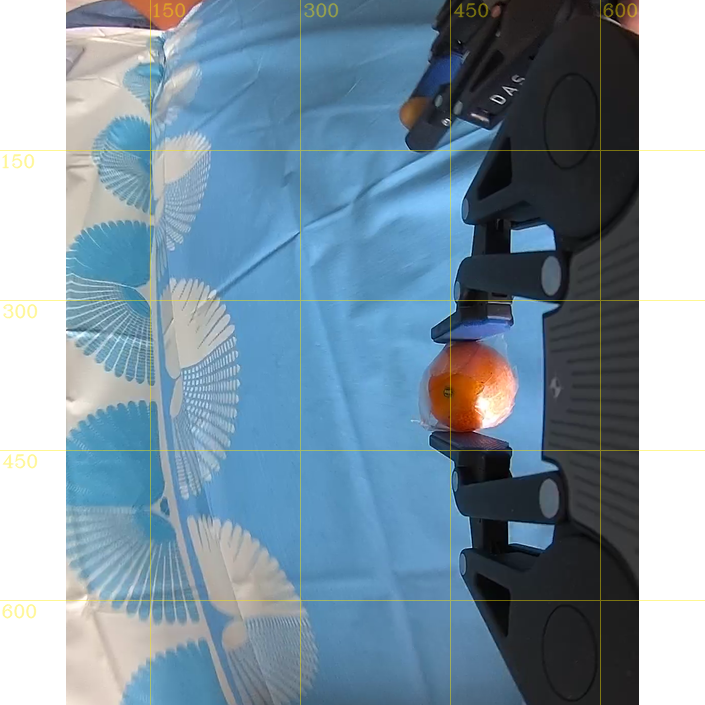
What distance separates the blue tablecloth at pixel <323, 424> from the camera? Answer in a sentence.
Measured from the camera, the blue tablecloth at pixel <323, 424> is 31.4 centimetres away.
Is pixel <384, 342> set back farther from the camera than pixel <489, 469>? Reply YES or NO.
YES
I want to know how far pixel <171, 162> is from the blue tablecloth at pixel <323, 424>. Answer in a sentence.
The direct distance between pixel <171, 162> and the blue tablecloth at pixel <323, 424> works out to 49.5 centimetres.
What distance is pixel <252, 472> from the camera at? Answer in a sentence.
Relative to the camera, pixel <252, 472> sits at a depth of 35.3 centimetres.
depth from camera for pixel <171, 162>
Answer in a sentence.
The distance from the camera to pixel <171, 162> is 50.6 centimetres.
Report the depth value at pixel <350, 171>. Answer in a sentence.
Pixel <350, 171> lies at roughly 32.6 centimetres from the camera.
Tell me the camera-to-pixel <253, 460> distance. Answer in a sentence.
The distance from the camera to pixel <253, 460> is 35.4 centimetres.
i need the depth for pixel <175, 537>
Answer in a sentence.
From the viewpoint of this photo, pixel <175, 537> is 37.1 centimetres away.
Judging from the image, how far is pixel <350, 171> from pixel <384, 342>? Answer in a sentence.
Between pixel <350, 171> and pixel <384, 342>, the distance is 16.7 centimetres.
